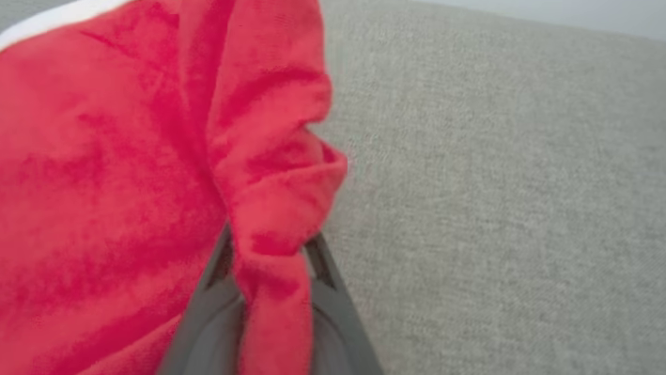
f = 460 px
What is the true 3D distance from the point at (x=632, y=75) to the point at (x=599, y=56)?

about 1.9 centimetres

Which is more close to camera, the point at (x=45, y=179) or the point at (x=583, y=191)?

the point at (x=45, y=179)

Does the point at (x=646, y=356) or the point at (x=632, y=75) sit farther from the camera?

the point at (x=632, y=75)

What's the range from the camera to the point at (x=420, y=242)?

about 15.2 centimetres

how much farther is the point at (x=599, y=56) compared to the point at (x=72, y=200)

about 12.3 centimetres

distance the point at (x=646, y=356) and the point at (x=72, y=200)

about 17.1 centimetres

